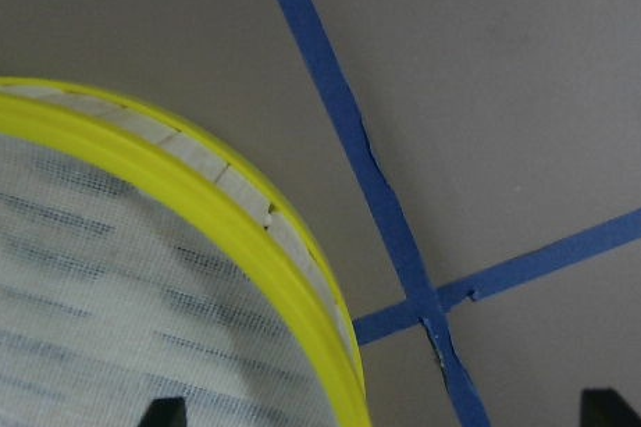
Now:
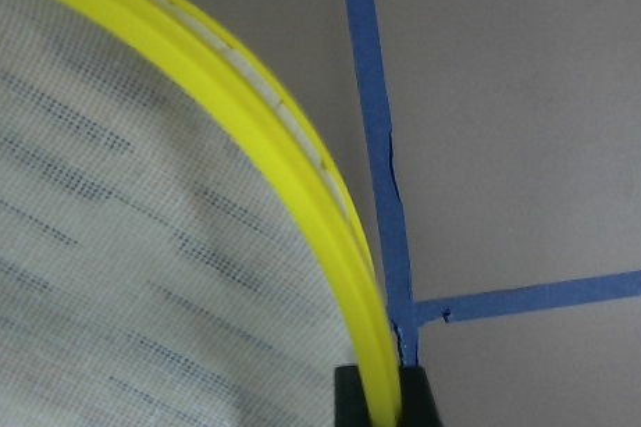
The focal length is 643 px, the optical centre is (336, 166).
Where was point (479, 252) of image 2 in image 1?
[489, 220]
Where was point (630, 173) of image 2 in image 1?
[636, 93]
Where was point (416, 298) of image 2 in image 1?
[435, 284]
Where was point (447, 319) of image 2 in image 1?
[473, 297]
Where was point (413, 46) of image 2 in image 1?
[360, 22]
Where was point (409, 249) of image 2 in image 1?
[414, 236]
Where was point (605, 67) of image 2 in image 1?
out of view
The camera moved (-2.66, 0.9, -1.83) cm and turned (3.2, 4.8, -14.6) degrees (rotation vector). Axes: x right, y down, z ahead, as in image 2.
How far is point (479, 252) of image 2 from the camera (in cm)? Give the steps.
In image 1: (489, 220)
Lens distortion: small
Without the rotation = (489, 220) rotated by (-3.2, -4.8, 14.6) degrees = (412, 285)
Disparity in x = 412 - 479 = -67 px
Pixels from centre = 412 - 336 = 76 px
Depth = (focal length * move right - pixels from centre * move ahead) / disparity = (643 * (-2.66) - 76 * (-1.83)) / (-67) = (-1710.38 - (-139.08)) / (-67) = -1571.3 / (-67) = 23.5 cm
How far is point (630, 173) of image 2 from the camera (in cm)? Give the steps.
In image 1: (636, 93)
Lens distortion: small
Without the rotation = (636, 93) rotated by (-3.2, -4.8, 14.6) degrees = (577, 199)
Disparity in x = 577 - 630 = -53 px
Pixels from centre = 577 - 336 = 241 px
Depth = (focal length * move right - pixels from centre * move ahead) / disparity = (643 * (-2.66) - 241 * (-1.83)) / (-53) = (-1710.38 - (-441.03)) / (-53) = -1269.35 / (-53) = 23.9 cm
